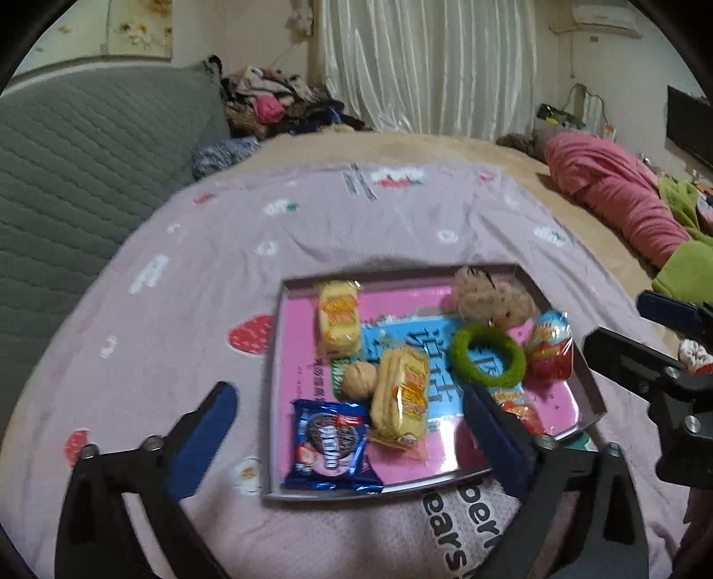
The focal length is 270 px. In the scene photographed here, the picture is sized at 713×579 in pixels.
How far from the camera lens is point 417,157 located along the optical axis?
81.0 centimetres

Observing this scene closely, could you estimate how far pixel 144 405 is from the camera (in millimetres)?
208

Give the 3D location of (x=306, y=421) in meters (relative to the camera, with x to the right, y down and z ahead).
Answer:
(-0.035, 0.088, 0.193)

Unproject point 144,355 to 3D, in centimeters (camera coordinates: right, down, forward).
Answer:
(-24.5, 5.9, 25.4)

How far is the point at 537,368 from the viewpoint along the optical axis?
21.5 centimetres

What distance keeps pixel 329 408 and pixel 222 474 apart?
109 mm

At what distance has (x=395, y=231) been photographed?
0.411 m

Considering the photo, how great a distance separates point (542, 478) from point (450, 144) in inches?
52.64

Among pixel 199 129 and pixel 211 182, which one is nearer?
pixel 211 182

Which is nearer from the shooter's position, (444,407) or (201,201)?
(444,407)

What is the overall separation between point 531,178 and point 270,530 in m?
1.101

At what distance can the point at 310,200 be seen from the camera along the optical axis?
1.675 feet

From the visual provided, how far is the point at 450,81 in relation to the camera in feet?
5.677

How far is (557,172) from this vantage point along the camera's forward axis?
62.5 cm

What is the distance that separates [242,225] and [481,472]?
0.490 m

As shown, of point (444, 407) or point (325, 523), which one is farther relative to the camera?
point (444, 407)

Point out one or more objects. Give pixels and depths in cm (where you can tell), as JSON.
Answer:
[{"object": "beige scrunchie", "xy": [493, 299], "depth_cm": 24.8}, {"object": "blue Oreo pack", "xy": [328, 446], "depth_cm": 17.8}, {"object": "shallow grey tray", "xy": [274, 392], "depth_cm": 22.1}, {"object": "green fuzzy ring", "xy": [486, 354]}, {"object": "walnut", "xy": [359, 379], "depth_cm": 21.8}]

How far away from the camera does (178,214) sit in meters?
0.517
